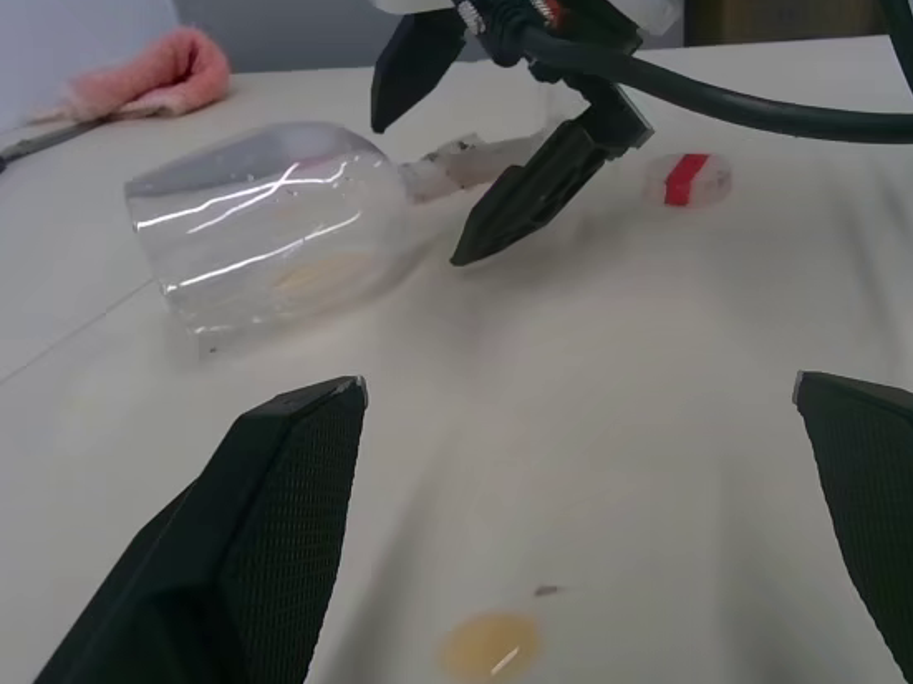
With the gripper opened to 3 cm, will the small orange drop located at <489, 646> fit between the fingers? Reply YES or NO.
YES
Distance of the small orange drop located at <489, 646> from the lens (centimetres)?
I'd say 14.0 cm.
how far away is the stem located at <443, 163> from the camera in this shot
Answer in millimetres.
It's about 300 mm away.
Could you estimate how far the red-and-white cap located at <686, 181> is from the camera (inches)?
About 11.7 in.
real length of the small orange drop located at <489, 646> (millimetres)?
Best guess, 21 mm.
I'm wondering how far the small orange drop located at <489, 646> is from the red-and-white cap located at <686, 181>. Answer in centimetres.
They're about 22.5 cm apart.
